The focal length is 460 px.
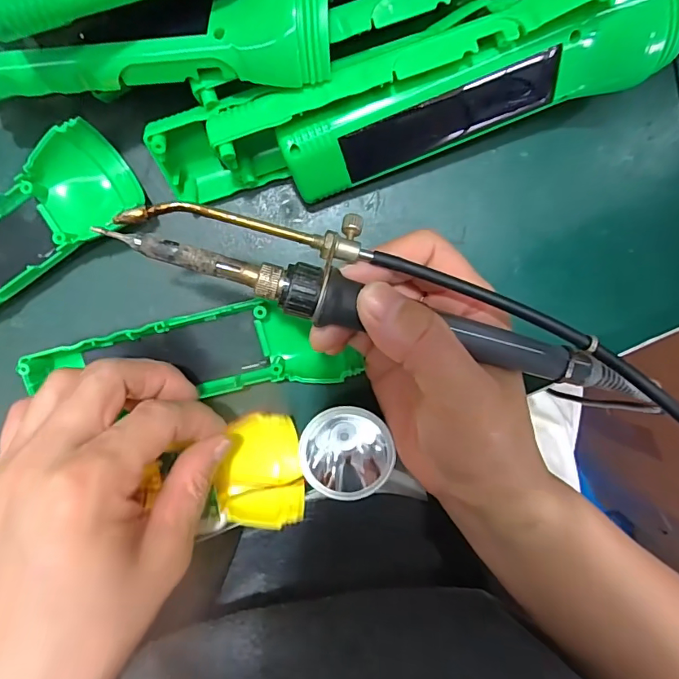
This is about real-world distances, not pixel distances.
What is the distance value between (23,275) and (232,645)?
207 millimetres

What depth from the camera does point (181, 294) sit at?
23.4cm

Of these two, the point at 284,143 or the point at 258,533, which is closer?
the point at 284,143

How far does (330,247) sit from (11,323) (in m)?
0.185

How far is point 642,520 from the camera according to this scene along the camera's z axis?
0.849 metres

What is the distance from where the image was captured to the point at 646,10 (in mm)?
180

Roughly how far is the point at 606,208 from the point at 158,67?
0.220m

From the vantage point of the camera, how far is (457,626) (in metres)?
0.233

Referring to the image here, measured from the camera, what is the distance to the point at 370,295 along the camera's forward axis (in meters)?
0.157

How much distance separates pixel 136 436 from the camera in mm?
166

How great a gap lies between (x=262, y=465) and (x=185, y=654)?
3.79 inches

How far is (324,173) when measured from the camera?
0.206 meters

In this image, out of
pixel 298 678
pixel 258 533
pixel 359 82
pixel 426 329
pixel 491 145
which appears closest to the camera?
pixel 426 329

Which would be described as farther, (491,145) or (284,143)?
(491,145)

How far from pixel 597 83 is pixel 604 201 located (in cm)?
5.9

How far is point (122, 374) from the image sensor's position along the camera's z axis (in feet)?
0.605

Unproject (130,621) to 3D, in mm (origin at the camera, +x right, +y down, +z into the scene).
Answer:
(-71, 95, 157)

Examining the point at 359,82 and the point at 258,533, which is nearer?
the point at 359,82

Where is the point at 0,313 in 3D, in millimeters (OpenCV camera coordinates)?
(-178, -14, 232)

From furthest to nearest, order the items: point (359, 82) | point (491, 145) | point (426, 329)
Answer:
point (491, 145) → point (359, 82) → point (426, 329)

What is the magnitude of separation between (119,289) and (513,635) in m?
0.257

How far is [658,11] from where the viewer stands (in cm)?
18.1

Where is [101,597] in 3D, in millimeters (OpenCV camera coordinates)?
(-77, 84, 150)
